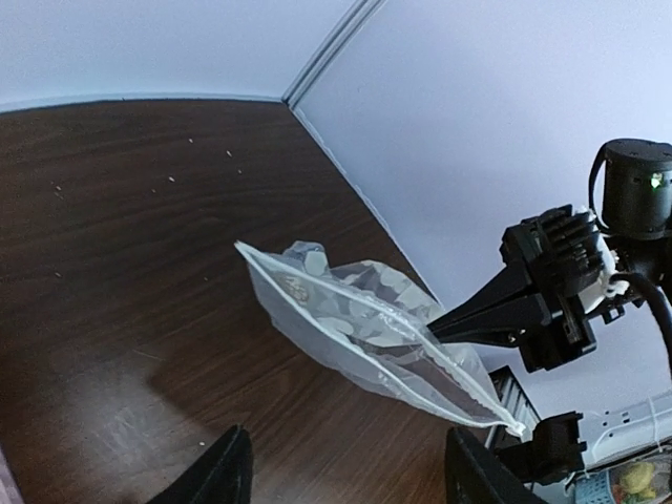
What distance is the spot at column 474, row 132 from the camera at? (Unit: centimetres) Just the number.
54.0
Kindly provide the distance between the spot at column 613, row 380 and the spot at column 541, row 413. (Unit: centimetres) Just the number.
16.8
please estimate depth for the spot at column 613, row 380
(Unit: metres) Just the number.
0.511
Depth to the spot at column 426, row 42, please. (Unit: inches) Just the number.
20.9
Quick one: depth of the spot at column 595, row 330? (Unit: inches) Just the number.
20.3
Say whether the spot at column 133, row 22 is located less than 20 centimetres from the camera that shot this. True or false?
false
